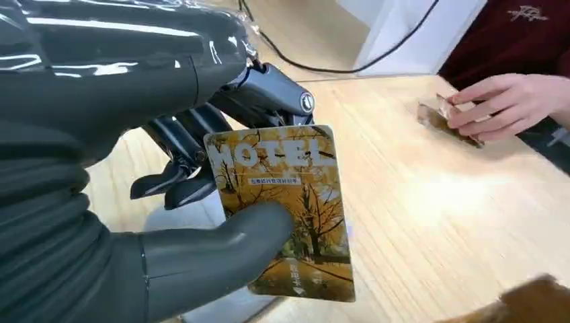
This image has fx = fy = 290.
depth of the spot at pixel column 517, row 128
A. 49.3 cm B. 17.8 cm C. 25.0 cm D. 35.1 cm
D
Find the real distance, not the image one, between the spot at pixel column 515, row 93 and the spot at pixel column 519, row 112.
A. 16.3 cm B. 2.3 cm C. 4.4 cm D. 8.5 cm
B
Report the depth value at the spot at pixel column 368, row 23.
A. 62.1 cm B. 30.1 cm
A
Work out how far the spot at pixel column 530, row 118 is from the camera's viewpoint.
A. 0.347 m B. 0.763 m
A
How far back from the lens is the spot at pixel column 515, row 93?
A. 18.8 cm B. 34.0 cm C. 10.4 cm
B
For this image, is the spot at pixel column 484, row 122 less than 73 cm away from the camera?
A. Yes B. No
A
